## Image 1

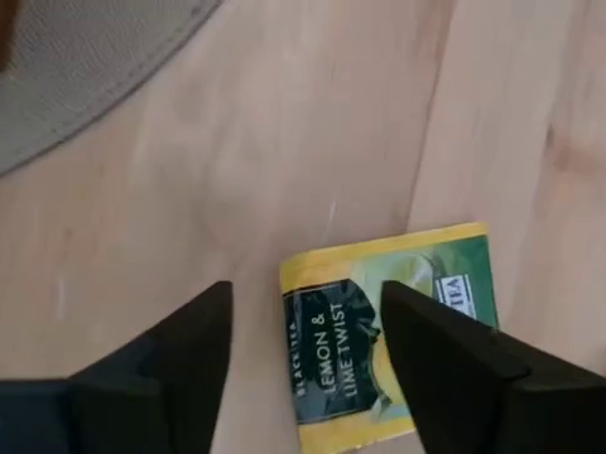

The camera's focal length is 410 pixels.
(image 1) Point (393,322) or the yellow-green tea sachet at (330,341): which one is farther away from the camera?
the yellow-green tea sachet at (330,341)

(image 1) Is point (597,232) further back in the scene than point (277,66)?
yes

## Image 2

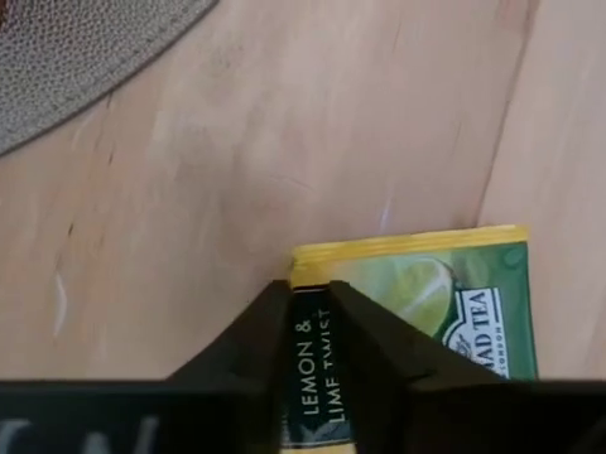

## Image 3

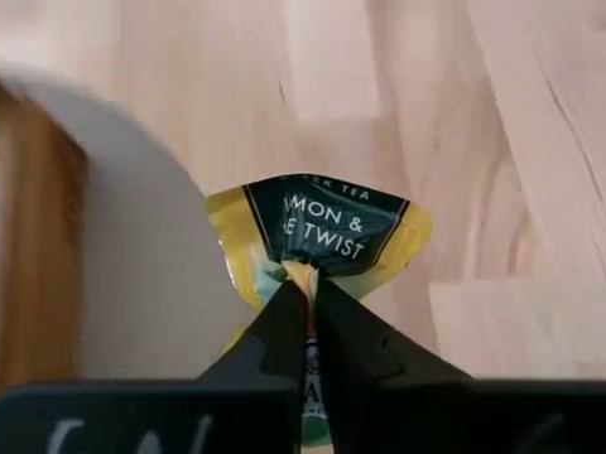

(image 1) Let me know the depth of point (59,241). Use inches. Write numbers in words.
five inches

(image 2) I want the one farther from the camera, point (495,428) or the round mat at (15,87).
the round mat at (15,87)

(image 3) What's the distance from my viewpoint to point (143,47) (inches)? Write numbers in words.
eight inches

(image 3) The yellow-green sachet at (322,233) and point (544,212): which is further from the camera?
point (544,212)

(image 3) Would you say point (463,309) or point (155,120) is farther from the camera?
point (155,120)

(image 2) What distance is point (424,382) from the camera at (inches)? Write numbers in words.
two inches

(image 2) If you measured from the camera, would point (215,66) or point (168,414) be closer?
point (168,414)

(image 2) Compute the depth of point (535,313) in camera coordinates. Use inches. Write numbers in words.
five inches

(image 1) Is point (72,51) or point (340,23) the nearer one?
point (72,51)

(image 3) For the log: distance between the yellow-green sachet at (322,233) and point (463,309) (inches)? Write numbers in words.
three inches

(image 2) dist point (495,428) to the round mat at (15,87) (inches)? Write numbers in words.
four inches

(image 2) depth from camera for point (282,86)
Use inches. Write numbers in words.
four inches

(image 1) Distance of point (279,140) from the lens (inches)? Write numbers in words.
five inches

